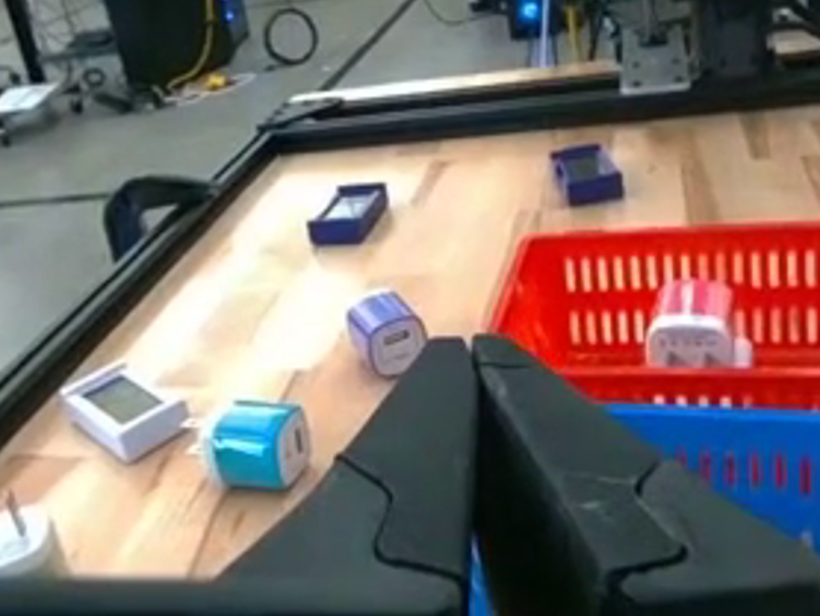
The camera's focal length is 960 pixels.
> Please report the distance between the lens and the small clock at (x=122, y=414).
approximately 432 mm
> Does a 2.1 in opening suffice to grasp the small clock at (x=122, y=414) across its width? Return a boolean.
true
